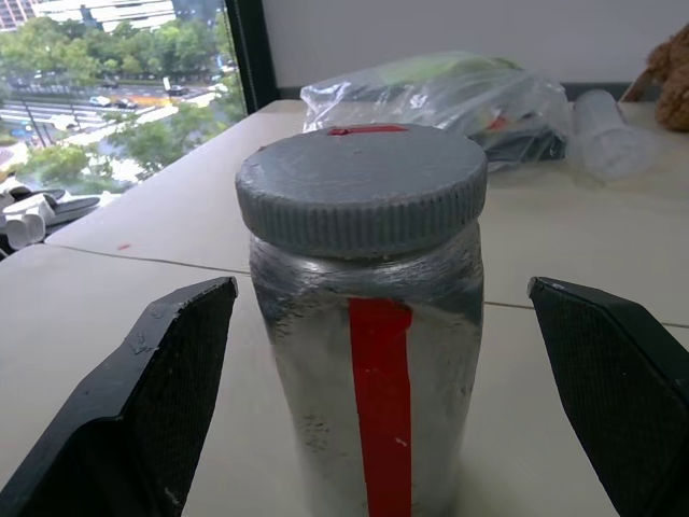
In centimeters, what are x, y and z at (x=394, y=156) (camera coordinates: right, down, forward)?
(0.9, -1.9, 7.7)

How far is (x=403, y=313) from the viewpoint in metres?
0.072

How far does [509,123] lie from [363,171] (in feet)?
1.041

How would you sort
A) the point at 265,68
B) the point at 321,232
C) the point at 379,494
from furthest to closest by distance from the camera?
the point at 265,68 → the point at 379,494 → the point at 321,232

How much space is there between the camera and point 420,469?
10.1cm

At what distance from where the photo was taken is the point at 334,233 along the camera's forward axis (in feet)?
0.210

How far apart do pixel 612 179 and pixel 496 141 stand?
0.296 feet

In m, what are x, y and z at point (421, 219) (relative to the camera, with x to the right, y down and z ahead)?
(0.012, -0.006, 0.063)

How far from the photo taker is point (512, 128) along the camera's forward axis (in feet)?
1.130

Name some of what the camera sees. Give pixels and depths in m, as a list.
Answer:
- jar [306, 367]: 0.080 m

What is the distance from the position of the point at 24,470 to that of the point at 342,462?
64 mm

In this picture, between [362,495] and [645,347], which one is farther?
[362,495]

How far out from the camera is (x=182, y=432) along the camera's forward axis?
6.9cm

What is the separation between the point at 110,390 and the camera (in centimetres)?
5.9

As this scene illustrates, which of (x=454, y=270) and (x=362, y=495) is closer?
(x=454, y=270)

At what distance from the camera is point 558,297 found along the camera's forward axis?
8.7cm

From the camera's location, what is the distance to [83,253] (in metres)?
0.297

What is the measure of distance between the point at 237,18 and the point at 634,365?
72.0 centimetres
